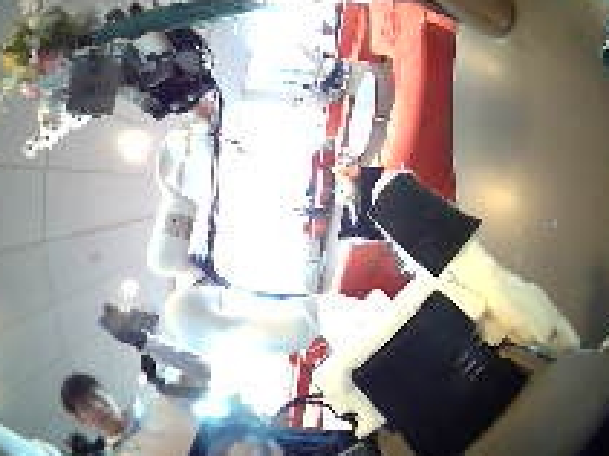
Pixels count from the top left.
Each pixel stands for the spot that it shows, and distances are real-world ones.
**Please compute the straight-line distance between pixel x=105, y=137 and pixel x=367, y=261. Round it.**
I'd say 2.5 metres.

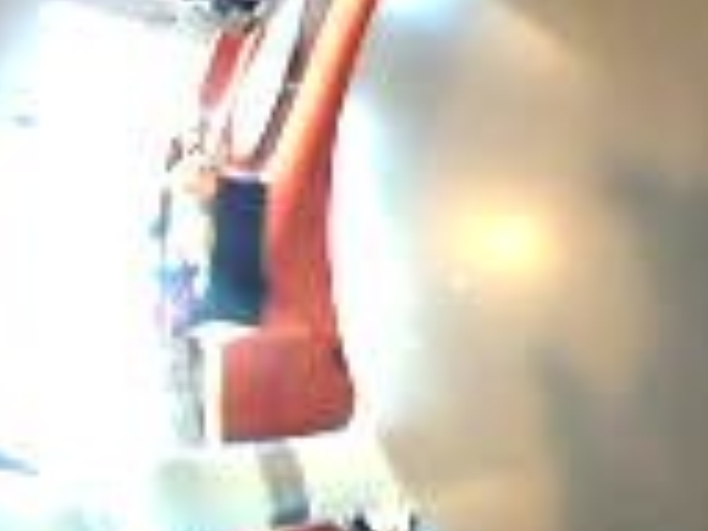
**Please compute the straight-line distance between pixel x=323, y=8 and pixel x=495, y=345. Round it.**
I'd say 3.0 metres.

